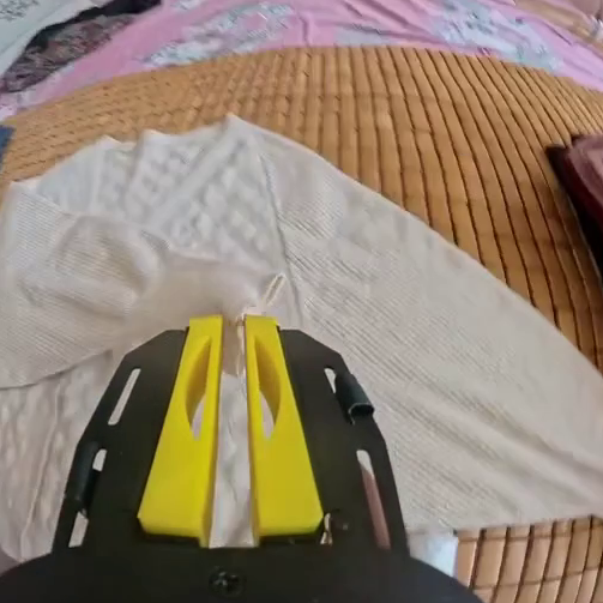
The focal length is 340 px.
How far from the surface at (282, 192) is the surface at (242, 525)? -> My estimate is 318 millimetres.
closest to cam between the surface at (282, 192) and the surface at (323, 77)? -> The surface at (282, 192) is the nearer one.
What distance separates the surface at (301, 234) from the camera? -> About 328 millimetres.
